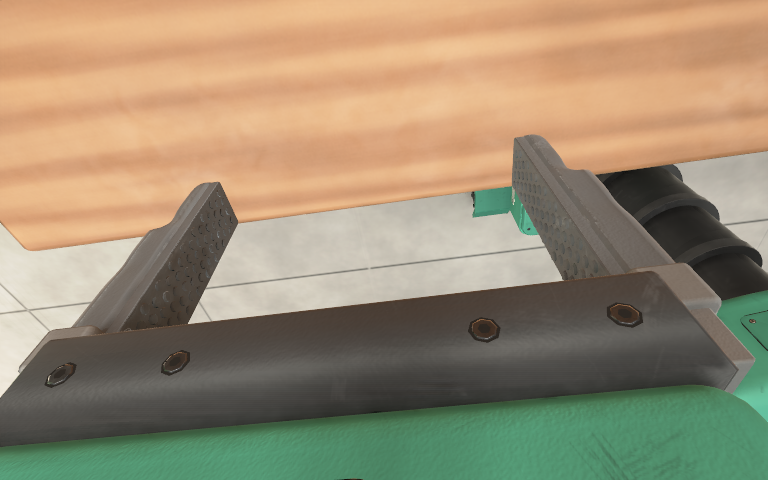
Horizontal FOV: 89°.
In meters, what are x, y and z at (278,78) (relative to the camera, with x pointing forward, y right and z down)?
(0.326, -0.089, -0.136)

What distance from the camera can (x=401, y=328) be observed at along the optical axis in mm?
62

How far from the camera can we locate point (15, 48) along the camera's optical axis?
1.018 feet

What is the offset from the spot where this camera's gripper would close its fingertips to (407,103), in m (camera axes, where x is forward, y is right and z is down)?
(0.189, 0.027, -0.097)

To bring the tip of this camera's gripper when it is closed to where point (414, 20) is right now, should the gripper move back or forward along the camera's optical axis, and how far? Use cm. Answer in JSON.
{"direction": "forward", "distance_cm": 15.0}

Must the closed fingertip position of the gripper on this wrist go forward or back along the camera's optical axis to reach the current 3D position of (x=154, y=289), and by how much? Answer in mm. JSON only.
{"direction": "back", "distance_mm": 45}

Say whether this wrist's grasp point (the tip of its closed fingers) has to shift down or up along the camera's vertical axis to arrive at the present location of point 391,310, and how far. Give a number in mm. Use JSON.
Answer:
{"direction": "down", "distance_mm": 34}

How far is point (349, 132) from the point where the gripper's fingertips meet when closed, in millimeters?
220

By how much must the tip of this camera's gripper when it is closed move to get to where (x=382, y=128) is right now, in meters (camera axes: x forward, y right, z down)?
(0.202, 0.005, -0.079)

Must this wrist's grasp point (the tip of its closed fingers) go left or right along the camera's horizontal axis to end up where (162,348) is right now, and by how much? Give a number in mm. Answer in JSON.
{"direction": "left", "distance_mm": 32}

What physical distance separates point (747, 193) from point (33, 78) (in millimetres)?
1746

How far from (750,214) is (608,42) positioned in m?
1.458

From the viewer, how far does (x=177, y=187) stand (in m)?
0.389

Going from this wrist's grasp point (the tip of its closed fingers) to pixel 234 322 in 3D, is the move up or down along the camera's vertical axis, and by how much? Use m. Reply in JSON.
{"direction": "down", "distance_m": 0.037}

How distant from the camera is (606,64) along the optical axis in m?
0.322

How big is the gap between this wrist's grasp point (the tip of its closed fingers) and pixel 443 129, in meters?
0.226

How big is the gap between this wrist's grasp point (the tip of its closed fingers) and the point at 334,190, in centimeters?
24.7

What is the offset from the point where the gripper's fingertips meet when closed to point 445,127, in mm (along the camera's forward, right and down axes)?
(202, 63, -80)

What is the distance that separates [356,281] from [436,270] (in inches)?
12.07

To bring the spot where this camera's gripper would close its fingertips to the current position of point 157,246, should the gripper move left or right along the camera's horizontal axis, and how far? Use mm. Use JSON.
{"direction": "left", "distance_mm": 61}
